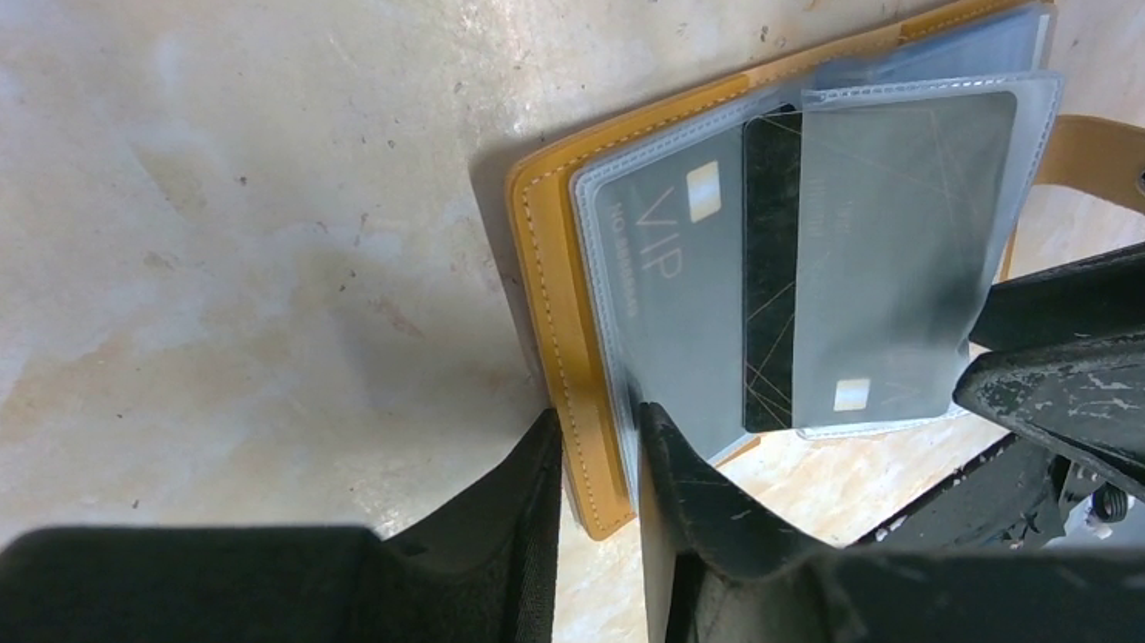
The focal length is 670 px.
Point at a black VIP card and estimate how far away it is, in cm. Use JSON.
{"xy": [872, 178], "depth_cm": 14.1}
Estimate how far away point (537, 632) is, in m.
0.09
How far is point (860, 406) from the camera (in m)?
0.17
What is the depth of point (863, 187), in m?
0.14
